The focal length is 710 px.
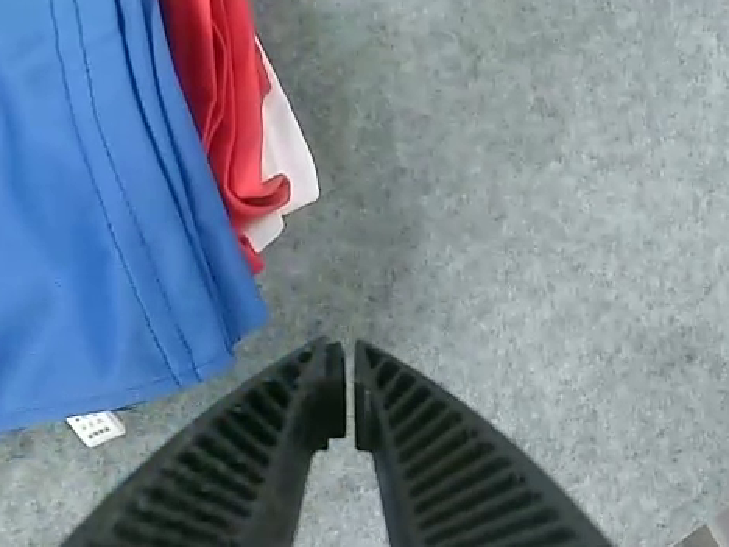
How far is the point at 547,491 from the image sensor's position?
0.094 m

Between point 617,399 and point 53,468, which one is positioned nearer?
point 53,468

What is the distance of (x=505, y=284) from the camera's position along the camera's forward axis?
0.316m

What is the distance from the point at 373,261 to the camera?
1.000 feet

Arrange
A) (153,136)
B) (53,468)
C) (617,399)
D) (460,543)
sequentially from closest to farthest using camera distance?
(460,543) → (153,136) → (53,468) → (617,399)

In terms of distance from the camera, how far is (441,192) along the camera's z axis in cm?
31.0

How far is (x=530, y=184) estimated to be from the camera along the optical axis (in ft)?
1.042

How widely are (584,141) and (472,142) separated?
54 millimetres

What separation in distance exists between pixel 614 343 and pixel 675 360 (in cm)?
3.3

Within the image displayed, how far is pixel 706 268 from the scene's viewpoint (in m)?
0.335

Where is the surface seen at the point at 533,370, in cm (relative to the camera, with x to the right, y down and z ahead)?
(7.7, 4.4, 31.9)

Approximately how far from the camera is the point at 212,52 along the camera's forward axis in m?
0.202

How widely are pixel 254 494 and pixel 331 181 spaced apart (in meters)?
0.217

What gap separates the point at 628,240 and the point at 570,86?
76 millimetres

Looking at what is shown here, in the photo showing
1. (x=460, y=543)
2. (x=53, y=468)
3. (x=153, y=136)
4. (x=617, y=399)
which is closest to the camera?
(x=460, y=543)

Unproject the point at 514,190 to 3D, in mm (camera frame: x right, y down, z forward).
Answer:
(68, -37, 316)

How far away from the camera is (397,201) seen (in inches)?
12.06

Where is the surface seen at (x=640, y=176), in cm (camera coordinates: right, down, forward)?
(12.9, -4.5, 32.8)

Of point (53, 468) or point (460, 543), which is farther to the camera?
point (53, 468)

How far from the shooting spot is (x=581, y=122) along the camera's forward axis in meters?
0.322

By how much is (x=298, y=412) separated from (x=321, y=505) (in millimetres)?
201

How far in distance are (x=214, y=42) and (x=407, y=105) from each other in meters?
0.121
